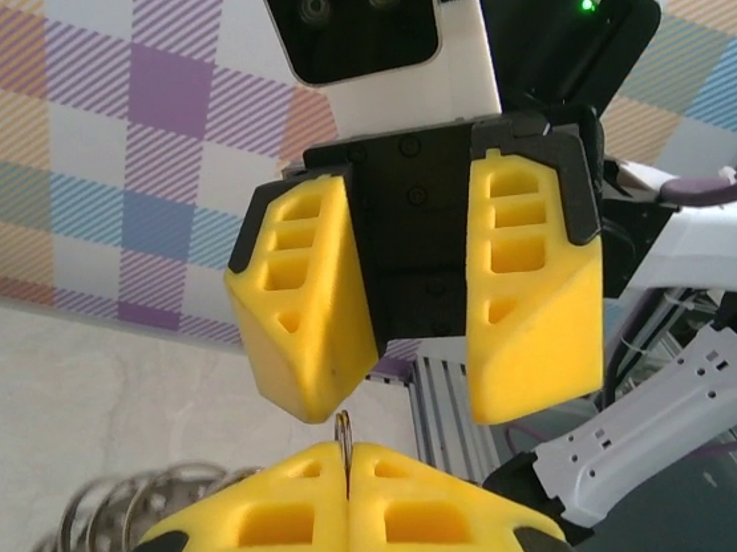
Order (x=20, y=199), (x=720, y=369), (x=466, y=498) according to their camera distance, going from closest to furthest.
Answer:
(x=466, y=498)
(x=720, y=369)
(x=20, y=199)

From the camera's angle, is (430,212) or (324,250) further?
(430,212)

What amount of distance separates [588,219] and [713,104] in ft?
2.112

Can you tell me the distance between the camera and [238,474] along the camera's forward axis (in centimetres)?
52.6

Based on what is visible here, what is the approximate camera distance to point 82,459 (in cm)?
50.3

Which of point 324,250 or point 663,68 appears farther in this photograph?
point 663,68

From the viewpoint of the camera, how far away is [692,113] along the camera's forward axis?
615 millimetres

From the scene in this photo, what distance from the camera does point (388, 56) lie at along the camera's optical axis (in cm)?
14.2

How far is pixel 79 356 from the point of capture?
0.602 m

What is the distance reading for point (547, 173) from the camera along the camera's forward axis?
12.0cm

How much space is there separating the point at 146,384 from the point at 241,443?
0.135 m

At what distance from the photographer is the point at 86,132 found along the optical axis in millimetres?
587

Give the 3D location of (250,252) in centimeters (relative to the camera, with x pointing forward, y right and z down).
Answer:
(12.4, -2.8, -0.6)

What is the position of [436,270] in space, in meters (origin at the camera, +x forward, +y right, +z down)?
(0.167, 0.021, -0.002)

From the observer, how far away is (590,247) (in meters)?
0.100

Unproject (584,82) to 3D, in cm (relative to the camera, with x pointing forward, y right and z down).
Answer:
(21.4, 8.7, -7.8)

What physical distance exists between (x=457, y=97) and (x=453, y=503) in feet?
0.376

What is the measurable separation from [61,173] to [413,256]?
1.980ft

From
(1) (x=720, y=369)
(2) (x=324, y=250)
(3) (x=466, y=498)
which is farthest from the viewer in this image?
(1) (x=720, y=369)

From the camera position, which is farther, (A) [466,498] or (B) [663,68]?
(B) [663,68]

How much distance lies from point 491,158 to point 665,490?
2.508 ft

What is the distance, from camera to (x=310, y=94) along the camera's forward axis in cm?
58.0

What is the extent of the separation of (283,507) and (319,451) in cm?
1.6
